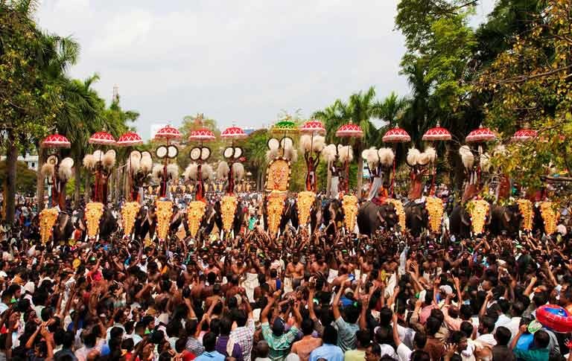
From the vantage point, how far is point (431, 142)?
645 inches

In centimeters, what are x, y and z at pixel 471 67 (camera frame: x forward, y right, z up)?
(2242, 778, 474)

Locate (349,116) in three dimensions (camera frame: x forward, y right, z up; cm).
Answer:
(3006, 357, 360)

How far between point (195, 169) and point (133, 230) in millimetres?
2290

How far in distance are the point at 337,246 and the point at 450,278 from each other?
14.4 feet

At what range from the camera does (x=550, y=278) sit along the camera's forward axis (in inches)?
299

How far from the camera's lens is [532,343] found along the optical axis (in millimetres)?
4988

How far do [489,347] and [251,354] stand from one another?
7.42 ft

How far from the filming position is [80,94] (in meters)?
22.1

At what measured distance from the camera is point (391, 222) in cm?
1430

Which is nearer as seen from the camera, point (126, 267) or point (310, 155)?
point (126, 267)

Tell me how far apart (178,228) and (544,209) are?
9.70m

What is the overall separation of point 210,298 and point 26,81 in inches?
326

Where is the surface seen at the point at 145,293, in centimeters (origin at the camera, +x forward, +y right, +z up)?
(714, -187, -151)

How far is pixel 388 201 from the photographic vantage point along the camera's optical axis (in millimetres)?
14477

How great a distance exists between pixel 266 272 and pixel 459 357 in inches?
174

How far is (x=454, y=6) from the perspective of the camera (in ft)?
78.8

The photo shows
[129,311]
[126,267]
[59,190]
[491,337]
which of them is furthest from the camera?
[59,190]

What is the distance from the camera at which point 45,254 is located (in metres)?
10.4

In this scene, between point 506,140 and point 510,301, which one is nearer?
point 510,301

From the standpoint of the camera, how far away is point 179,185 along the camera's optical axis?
4941 centimetres

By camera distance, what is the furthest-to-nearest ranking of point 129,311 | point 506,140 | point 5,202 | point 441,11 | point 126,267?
point 441,11 → point 5,202 → point 506,140 → point 126,267 → point 129,311

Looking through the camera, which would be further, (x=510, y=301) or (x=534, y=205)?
(x=534, y=205)
